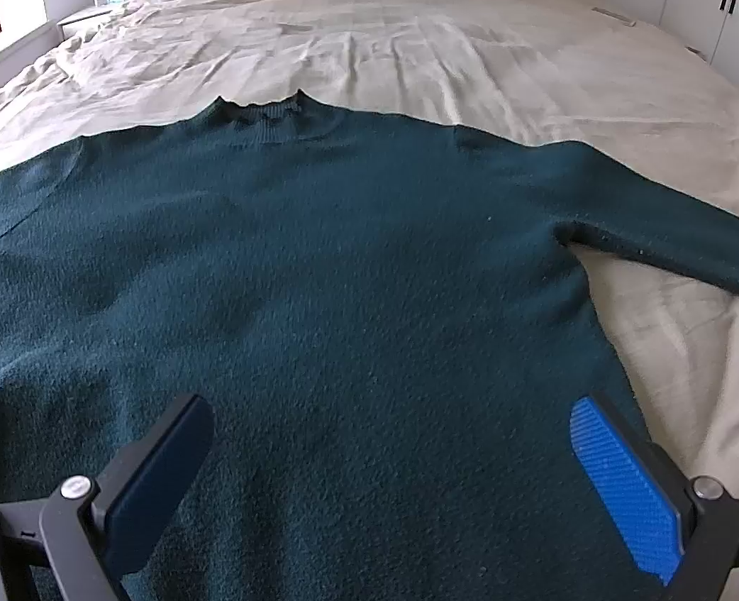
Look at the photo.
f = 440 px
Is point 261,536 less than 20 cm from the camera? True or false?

true

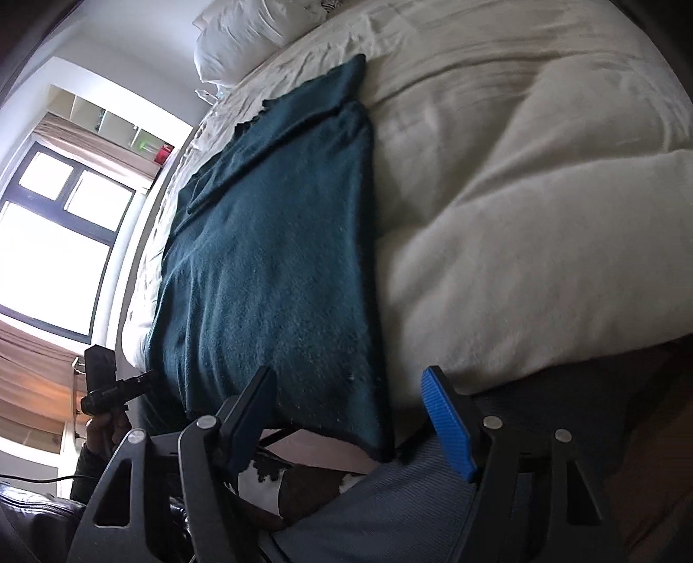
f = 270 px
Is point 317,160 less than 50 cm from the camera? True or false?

true

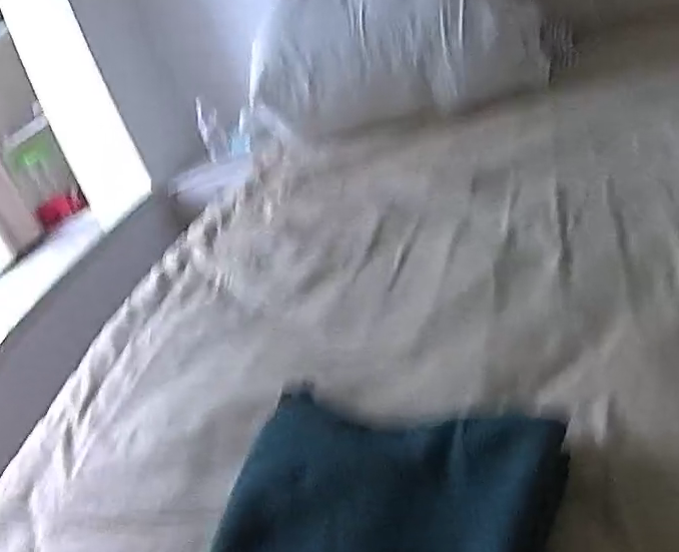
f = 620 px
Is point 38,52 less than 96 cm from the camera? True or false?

false

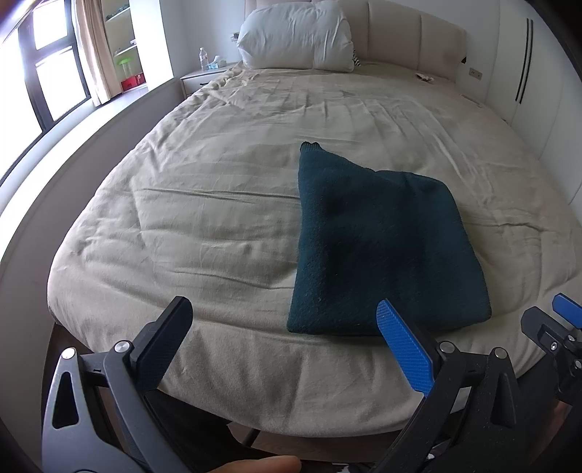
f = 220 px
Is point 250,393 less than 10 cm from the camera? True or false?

false

